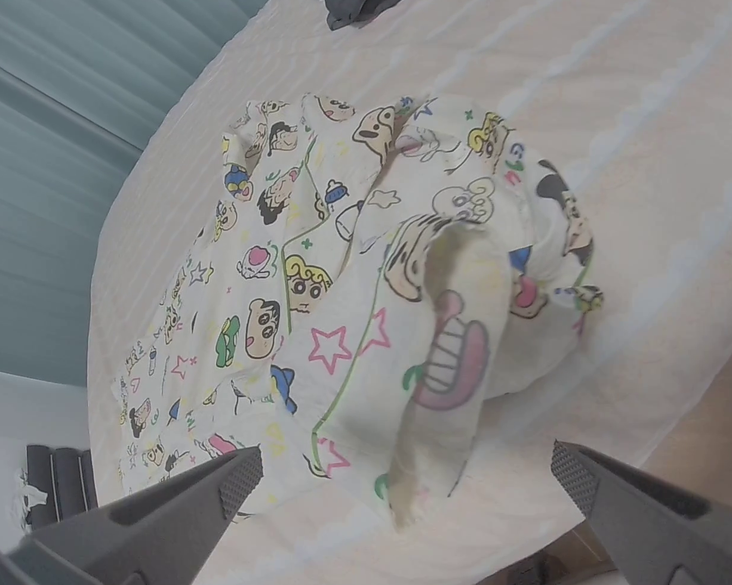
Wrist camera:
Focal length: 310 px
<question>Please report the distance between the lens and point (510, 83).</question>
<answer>19.2 centimeters</answer>
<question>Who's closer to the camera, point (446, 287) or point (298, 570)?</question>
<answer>point (446, 287)</answer>
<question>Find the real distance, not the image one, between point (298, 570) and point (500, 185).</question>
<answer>29.5 centimeters</answer>
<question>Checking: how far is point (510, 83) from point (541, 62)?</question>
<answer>3.3 centimeters</answer>
